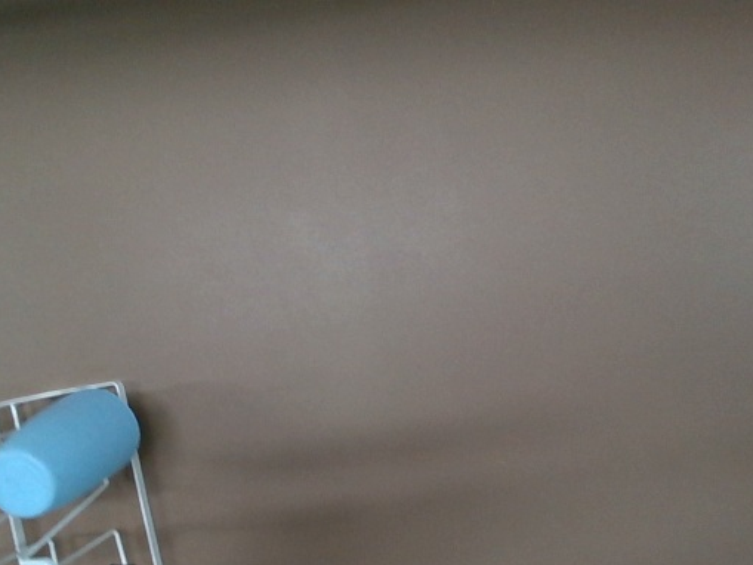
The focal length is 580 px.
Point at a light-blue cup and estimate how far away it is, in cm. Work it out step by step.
Position in the image: (83, 437)
Endpoints: (36, 416), (86, 493)
Size in pixels = √((86 − 36)² + (493 − 416)²) = 92 px
True size ≈ 7.2 cm
Depth = focal length × true size / size in pixels = 580 × 7.2 / 92 = 45.4 cm
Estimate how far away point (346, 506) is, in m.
0.55
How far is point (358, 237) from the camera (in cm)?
53.5
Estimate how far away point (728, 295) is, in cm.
53.5
